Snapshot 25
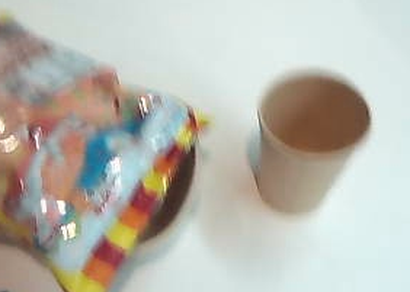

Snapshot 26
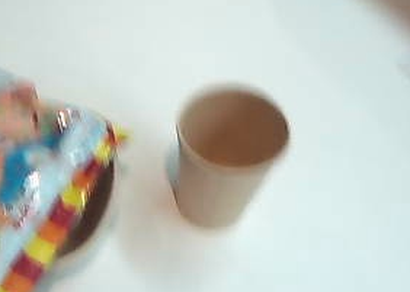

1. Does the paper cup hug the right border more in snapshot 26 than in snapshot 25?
no
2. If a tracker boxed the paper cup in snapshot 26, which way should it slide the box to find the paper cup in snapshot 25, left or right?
right
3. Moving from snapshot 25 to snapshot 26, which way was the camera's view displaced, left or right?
right
